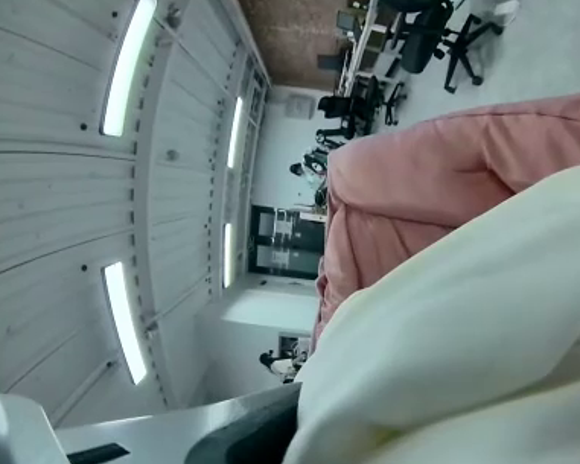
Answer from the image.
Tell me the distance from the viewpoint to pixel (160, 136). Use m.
2.766 m
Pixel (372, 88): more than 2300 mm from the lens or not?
Yes
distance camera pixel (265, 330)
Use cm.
382.6 cm
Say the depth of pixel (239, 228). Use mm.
4985 mm
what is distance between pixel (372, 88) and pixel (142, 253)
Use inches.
140.2 in
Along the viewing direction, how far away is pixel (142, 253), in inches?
98.2 in
